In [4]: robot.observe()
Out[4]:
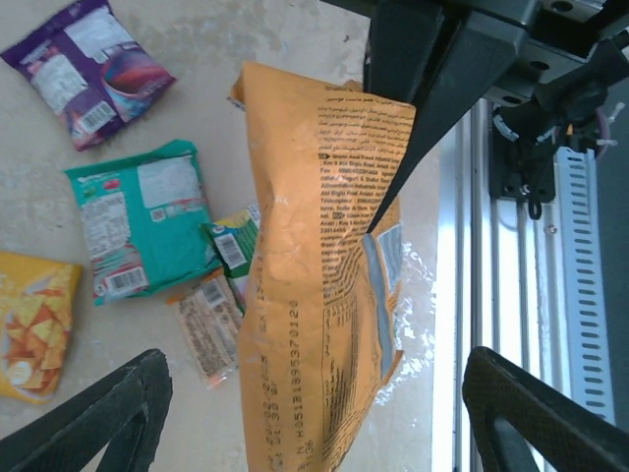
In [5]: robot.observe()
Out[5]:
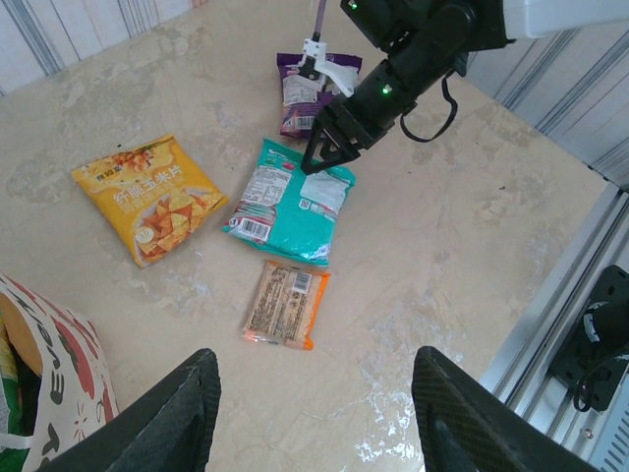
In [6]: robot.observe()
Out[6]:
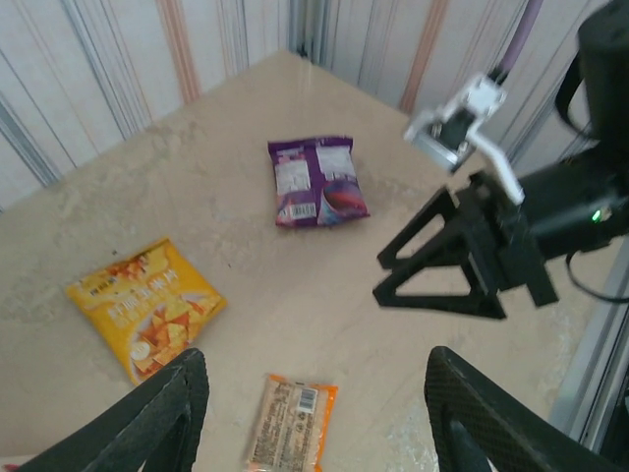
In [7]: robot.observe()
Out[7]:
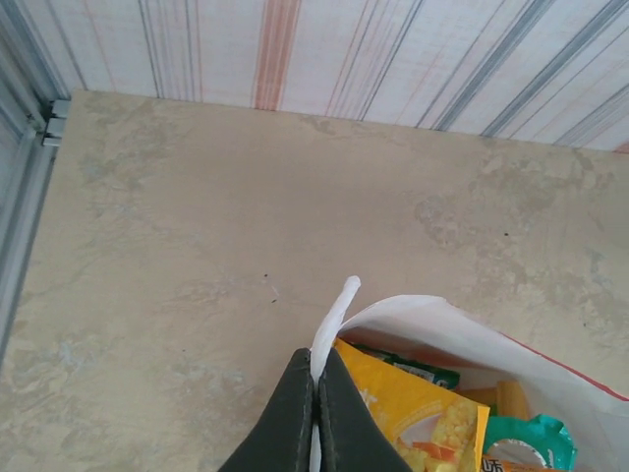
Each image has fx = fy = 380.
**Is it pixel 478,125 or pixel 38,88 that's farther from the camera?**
pixel 478,125

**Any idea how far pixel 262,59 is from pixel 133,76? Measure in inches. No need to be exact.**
approximately 6 inches

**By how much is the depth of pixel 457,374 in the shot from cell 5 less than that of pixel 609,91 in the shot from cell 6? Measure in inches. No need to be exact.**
4 inches

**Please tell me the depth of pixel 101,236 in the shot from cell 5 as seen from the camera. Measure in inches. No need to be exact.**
approximately 18 inches

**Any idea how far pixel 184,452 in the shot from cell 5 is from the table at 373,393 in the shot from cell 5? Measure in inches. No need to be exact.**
approximately 15 inches

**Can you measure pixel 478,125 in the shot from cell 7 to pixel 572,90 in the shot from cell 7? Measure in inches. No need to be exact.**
approximately 5 inches

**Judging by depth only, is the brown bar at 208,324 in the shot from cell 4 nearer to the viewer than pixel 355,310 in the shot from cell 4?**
no

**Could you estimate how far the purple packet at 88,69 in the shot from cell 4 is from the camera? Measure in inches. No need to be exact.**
approximately 16 inches

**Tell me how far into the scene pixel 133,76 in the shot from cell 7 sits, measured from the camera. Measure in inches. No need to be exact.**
approximately 19 inches

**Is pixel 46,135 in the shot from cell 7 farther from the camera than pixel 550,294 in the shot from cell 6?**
yes

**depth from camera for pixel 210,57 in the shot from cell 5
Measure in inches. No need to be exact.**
approximately 24 inches

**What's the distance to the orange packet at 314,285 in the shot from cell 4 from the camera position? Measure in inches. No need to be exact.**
approximately 4 inches

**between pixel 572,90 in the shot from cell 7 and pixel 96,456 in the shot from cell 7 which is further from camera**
pixel 572,90 in the shot from cell 7

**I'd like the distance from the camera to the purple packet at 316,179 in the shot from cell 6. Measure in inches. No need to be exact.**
approximately 22 inches

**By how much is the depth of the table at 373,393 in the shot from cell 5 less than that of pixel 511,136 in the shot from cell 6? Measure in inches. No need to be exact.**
10 inches

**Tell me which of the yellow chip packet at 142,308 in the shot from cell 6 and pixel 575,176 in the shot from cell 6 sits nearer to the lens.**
pixel 575,176 in the shot from cell 6

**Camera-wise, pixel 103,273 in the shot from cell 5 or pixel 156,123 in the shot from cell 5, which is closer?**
pixel 103,273 in the shot from cell 5

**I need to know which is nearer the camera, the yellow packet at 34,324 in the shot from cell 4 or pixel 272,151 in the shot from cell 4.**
pixel 272,151 in the shot from cell 4

